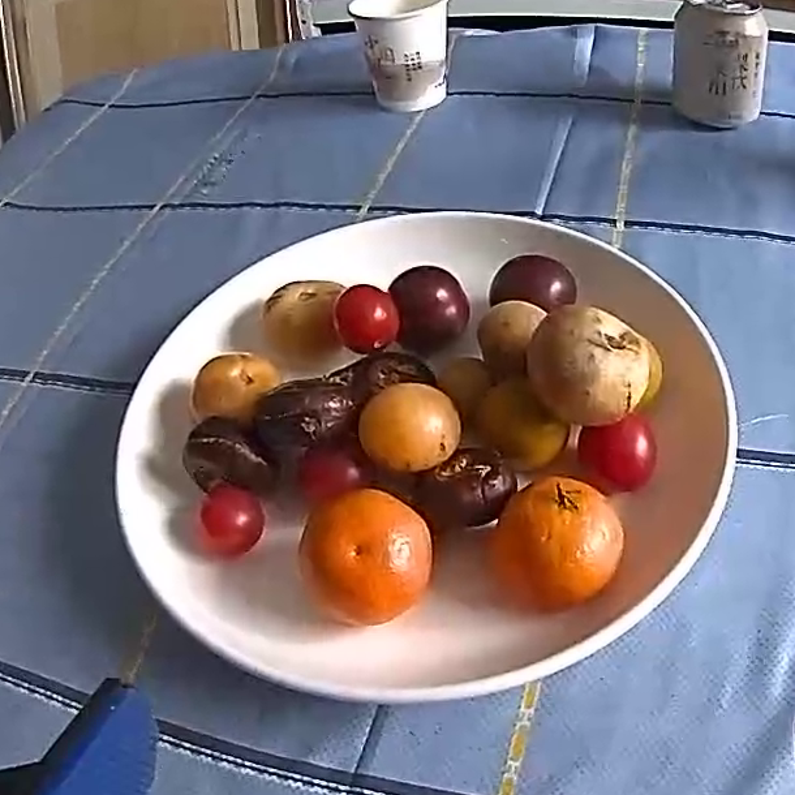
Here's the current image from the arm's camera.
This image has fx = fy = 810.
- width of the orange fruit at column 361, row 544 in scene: 1.8 in
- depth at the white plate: 11.1 in
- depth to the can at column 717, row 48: 18.3 in
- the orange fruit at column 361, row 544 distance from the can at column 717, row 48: 16.1 in
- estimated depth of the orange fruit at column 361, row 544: 10.5 in
